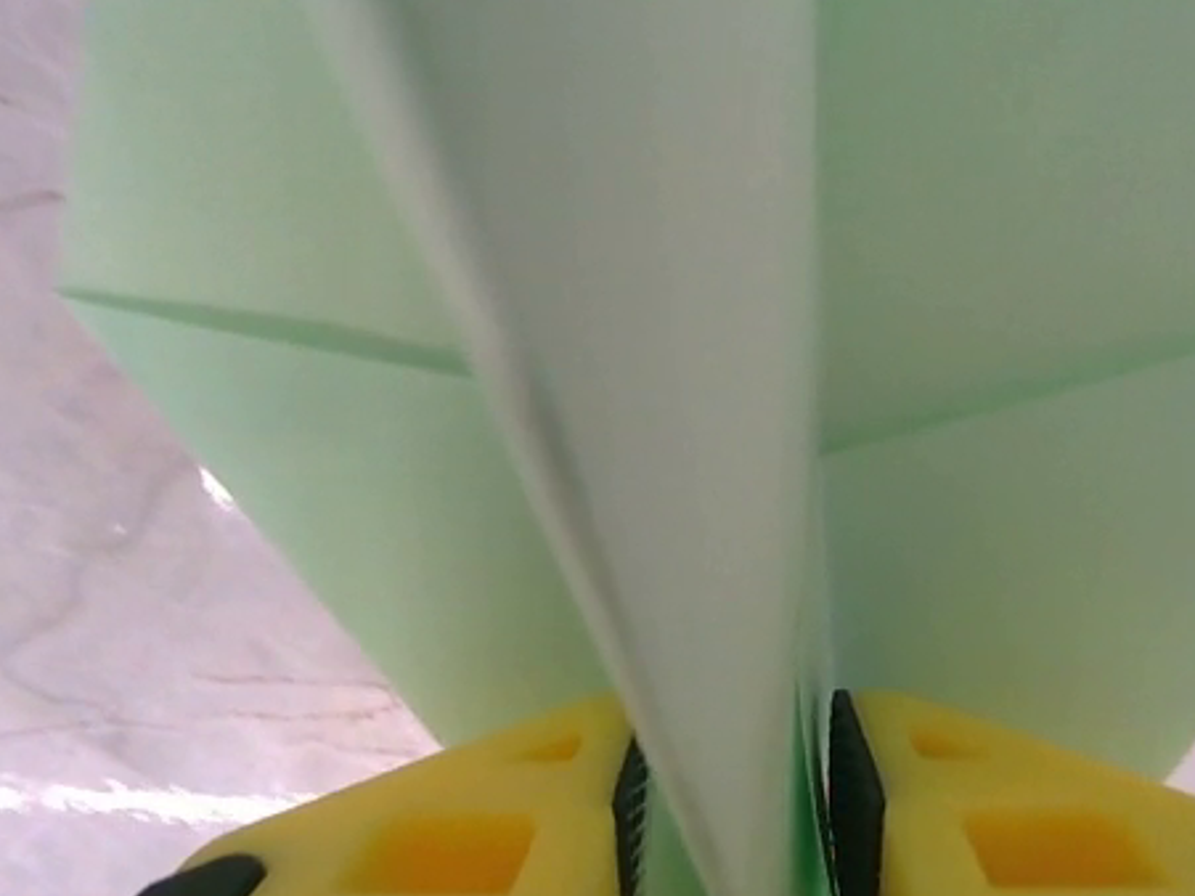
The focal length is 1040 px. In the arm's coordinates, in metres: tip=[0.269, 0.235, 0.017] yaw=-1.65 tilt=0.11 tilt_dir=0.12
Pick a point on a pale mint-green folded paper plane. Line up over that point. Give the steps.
Pale mint-green folded paper plane: pixel (1114, 189)
Where the gripper would land: (746, 741)
Offset right in the picture ≈ 0.029 m
Offset up in the picture ≈ 0.047 m
Picture right, in the arm's axes = (cos(yaw), sin(yaw)) = (cos(-1.65), sin(-1.65)) = (-0.079, -0.997)
Picture up, in the arm's axes = (-sin(yaw), cos(yaw)) = (0.997, -0.079)
Move = offset right × picture right + offset up × picture up = 0.029 × (-0.079, -0.997) + 0.047 × (0.997, -0.079) = (0.045, -0.033) m
Goal = tip + move = (0.269, 0.235) + (0.045, -0.033) = (0.314, 0.202) m
Distance to move = √(0.045² + (-0.033)²) = 0.056 m
Lined up before the move (within 0.02 m)? 0.056 ≥ 0.02, so no
